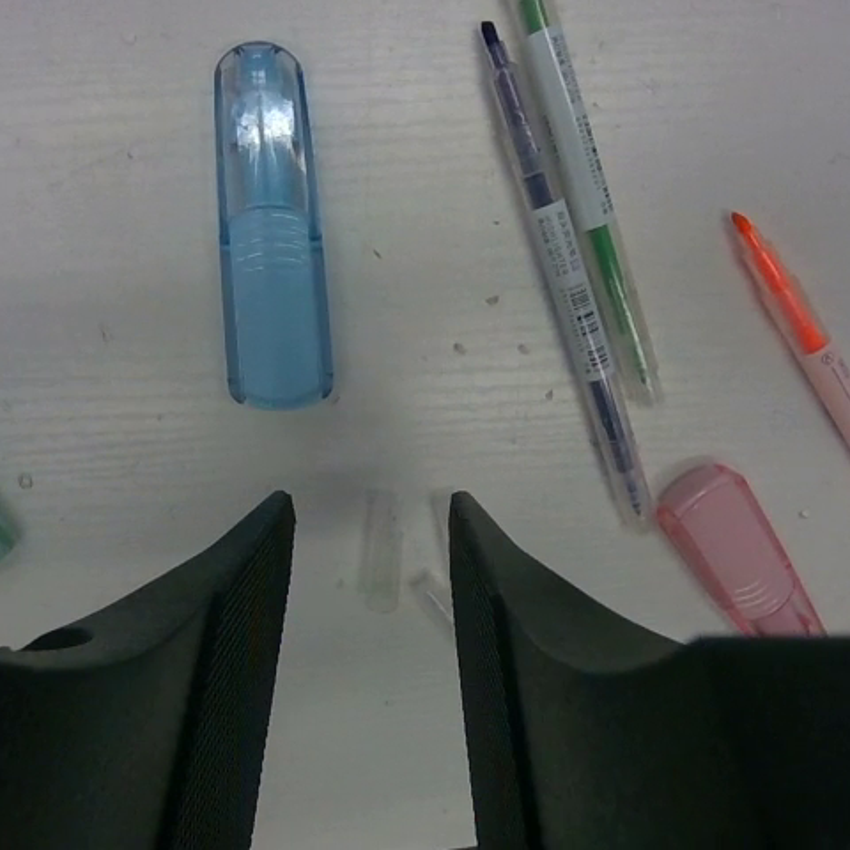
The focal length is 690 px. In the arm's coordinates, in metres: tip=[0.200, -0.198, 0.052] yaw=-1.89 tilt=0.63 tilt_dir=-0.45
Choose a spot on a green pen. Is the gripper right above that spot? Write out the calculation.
Green pen: at (549, 57)
Going straight down, the gripper lands at: (352, 480)
Gap right in the image ~ 0.047 m
Gap up in the image ~ 0.109 m
Image right, in the arm's axes = (cos(yaw), sin(yaw)) = (cos(-1.89), sin(-1.89)) = (-0.314, -0.949)
Image up, in the arm's axes = (-sin(yaw), cos(yaw)) = (0.949, -0.314)
Move = gap right * image right + gap up * image up = 0.047 * (-0.314, -0.949) + 0.109 * (0.949, -0.314) = (0.089, -0.079) m
Goal = tip + move = (0.200, -0.198) + (0.089, -0.079) = (0.289, -0.277) m
Length of the move = sqrt(0.089**2 + (-0.079)**2) = 0.119 m
Lined up (within 0.02 m)? 0.119 >= 0.02, so no
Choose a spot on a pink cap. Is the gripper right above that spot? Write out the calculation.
Pink cap: at (710, 514)
Going straight down, the gripper lands at: (352, 480)
Gap right in the image ~ 0.105 m
Gap up in the image ~ -0.011 m
Image right, in the arm's axes = (cos(yaw), sin(yaw)) = (cos(-1.89), sin(-1.89)) = (-0.314, -0.949)
Image up, in the arm's axes = (-sin(yaw), cos(yaw)) = (0.949, -0.314)
Move = gap right * image right + gap up * image up = 0.105 * (-0.314, -0.949) + (-0.011) * (0.949, -0.314) = (-0.043, -0.096) m
Goal = tip + move = (0.200, -0.198) + (-0.043, -0.096) = (0.157, -0.294) m
Length of the move = sqrt((-0.043)**2 + (-0.096)**2) = 0.105 m
Lined up (within 0.02 m)? 0.105 >= 0.02, so no
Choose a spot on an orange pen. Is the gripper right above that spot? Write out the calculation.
Orange pen: at (827, 372)
Going straight down, the gripper lands at: (352, 480)
Gap right in the image ~ 0.138 m
Gap up in the image ~ 0.031 m
Image right, in the arm's axes = (cos(yaw), sin(yaw)) = (cos(-1.89), sin(-1.89)) = (-0.314, -0.949)
Image up, in the arm's axes = (-sin(yaw), cos(yaw)) = (0.949, -0.314)
Move = gap right * image right + gap up * image up = 0.138 * (-0.314, -0.949) + 0.031 * (0.949, -0.314) = (-0.014, -0.141) m
Goal = tip + move = (0.200, -0.198) + (-0.014, -0.141) = (0.186, -0.339) m
Length of the move = sqrt((-0.014)**2 + (-0.141)**2) = 0.142 m
Lined up (within 0.02 m)? 0.142 >= 0.02, so no
